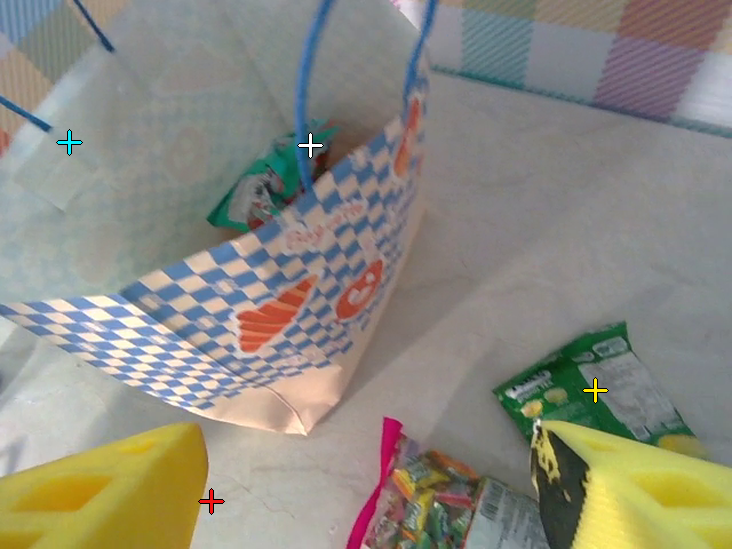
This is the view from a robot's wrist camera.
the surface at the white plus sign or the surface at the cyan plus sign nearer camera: the surface at the cyan plus sign
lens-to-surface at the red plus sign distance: 420 mm
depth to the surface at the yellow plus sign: 375 mm
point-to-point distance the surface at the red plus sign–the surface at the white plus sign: 343 mm
